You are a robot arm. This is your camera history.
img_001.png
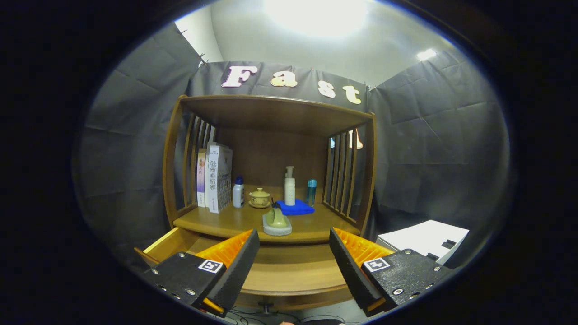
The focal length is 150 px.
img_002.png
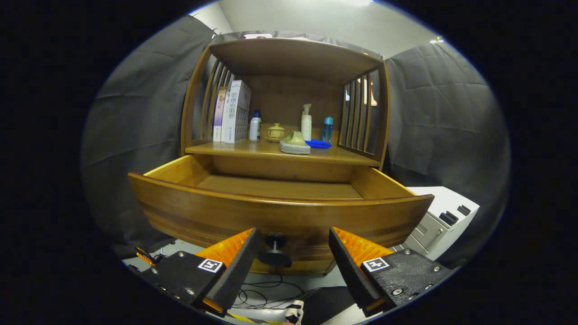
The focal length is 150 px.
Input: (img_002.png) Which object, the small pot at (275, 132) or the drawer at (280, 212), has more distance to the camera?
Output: small pot
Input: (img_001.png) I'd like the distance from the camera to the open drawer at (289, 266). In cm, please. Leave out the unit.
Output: 33.4
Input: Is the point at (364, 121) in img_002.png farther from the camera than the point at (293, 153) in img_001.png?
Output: Nope
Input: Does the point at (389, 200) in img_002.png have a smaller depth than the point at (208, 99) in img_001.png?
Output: Yep
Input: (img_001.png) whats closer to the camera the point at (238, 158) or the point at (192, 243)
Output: point at (192, 243)
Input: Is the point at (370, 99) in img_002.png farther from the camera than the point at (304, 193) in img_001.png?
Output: Nope
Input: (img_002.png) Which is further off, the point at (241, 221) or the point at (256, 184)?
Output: point at (256, 184)
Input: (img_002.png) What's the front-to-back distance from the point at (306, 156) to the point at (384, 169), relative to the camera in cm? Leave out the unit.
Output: 70.2
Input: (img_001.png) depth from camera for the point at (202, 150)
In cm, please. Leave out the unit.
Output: 44.6
